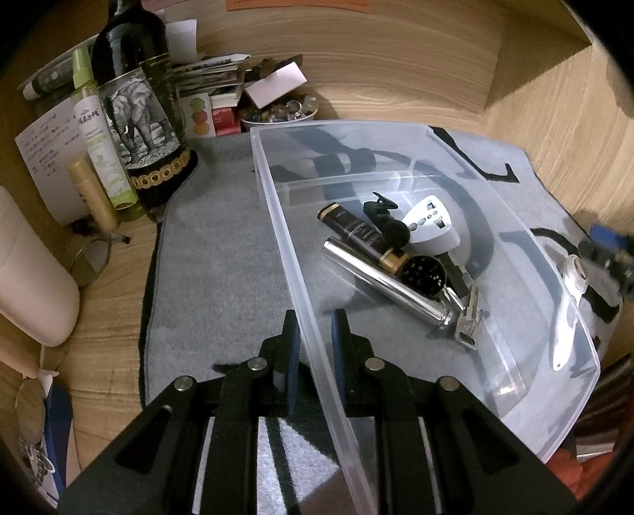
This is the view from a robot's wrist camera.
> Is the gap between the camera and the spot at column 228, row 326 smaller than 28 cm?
Yes.
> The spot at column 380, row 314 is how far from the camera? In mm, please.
162 mm.
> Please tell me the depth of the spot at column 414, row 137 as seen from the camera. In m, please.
0.199 m.
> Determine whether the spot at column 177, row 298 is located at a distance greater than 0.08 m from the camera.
Yes.
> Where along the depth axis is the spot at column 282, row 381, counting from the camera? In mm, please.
71 mm.
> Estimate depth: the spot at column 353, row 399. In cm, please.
6.5 cm.
